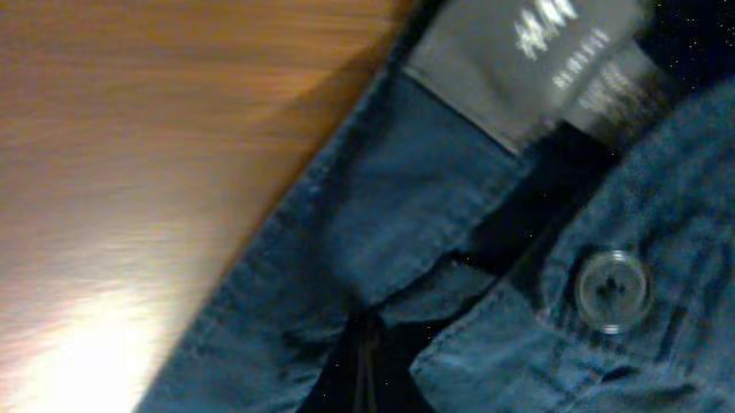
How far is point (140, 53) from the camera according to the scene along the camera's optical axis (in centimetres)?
7.1

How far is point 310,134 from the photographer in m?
0.081

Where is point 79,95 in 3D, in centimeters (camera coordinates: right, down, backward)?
(-5.7, -2.2, -7.2)

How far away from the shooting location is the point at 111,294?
0.088 metres

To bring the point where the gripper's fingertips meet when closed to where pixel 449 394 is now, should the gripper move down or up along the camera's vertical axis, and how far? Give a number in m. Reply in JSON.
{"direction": "down", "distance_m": 0.021}

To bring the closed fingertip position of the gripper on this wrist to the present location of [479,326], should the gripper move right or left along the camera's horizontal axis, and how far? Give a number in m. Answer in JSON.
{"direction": "right", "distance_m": 0.031}

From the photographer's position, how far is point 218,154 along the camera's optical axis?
0.260ft

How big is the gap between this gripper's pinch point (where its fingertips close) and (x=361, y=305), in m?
0.008

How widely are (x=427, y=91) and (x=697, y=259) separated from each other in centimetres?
8.6

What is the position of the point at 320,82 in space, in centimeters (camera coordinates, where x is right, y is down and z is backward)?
(-1.0, -2.6, -7.8)

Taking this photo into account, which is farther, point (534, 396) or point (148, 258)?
point (534, 396)

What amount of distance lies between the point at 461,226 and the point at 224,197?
57mm

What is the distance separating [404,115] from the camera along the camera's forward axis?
0.084 meters

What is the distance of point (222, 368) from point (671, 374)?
0.411 ft

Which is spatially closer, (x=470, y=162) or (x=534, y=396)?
(x=470, y=162)

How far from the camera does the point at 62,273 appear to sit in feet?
0.278

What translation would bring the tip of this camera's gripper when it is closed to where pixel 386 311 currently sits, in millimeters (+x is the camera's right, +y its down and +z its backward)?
(5, -6, -3)

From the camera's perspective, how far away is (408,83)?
0.082m

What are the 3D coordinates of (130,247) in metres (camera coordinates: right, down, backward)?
(-0.055, 0.009, -0.084)

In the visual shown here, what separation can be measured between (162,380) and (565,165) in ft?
0.387

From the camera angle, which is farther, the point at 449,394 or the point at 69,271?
the point at 449,394

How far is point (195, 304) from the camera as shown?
92mm

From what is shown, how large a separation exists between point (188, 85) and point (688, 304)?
0.137 meters

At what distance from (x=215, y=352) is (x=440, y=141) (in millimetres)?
78

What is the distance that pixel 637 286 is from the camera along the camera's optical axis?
0.324 ft
